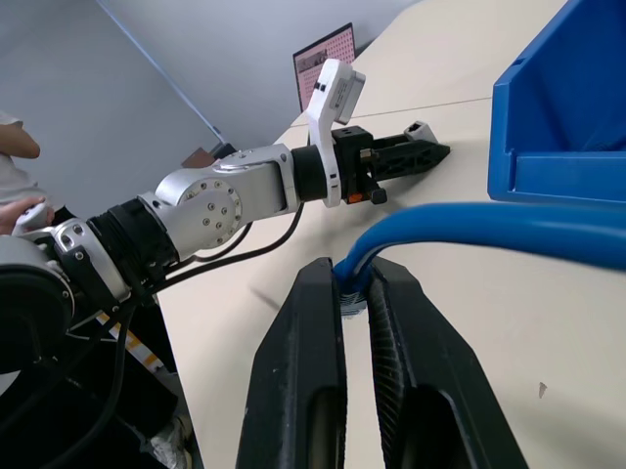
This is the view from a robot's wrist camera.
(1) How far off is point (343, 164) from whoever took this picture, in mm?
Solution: ~324 millimetres.
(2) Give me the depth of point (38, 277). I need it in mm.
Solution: ~220 millimetres.
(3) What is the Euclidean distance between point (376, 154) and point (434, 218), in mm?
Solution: ~270 millimetres.
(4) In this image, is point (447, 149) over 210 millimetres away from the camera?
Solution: Yes.
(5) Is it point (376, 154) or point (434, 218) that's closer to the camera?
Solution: Point (434, 218).
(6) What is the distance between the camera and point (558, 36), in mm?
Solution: ~207 millimetres.
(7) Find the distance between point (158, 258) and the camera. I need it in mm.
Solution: ~275 millimetres.
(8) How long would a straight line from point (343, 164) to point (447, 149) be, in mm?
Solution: ~96 millimetres.
